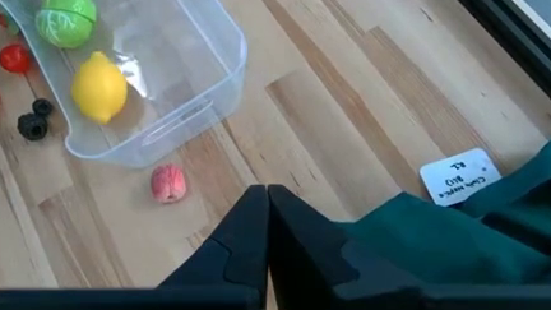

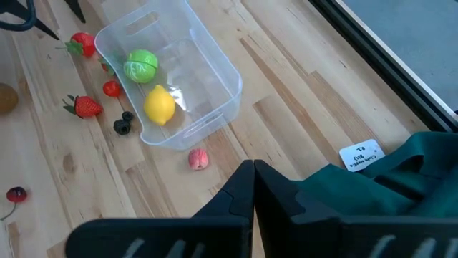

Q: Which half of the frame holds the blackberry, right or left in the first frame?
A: Left.
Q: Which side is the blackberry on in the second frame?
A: Left.
